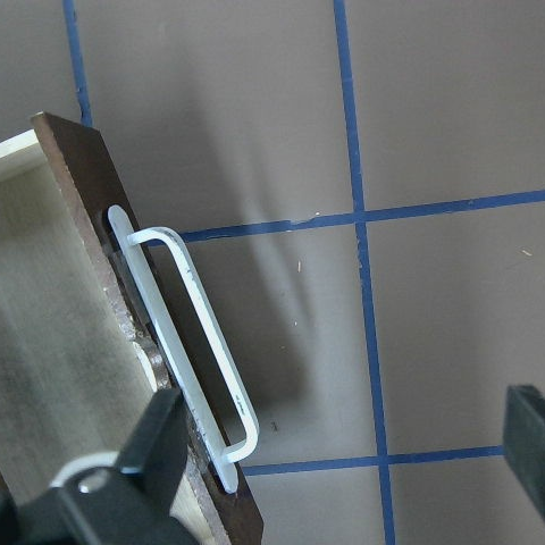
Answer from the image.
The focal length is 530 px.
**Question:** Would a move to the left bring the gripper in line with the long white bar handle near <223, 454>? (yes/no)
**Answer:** yes

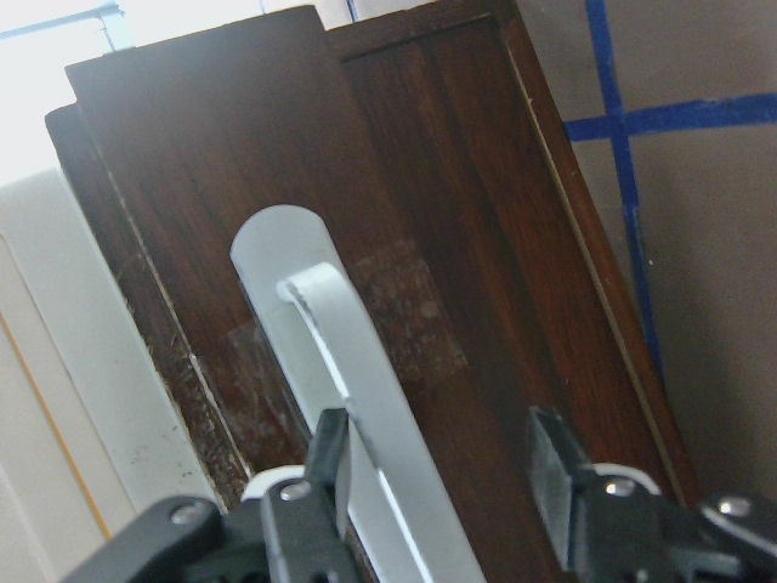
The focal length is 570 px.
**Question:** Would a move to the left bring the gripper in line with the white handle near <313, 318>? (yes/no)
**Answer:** yes

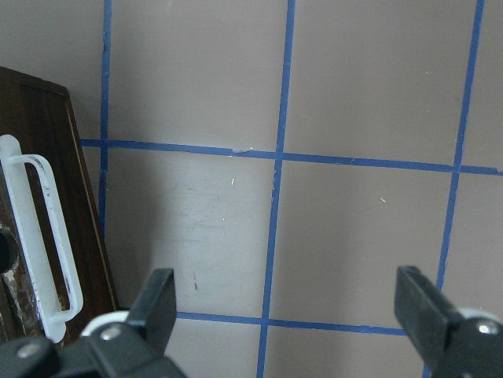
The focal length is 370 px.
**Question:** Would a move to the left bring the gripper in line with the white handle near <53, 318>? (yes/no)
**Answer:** yes

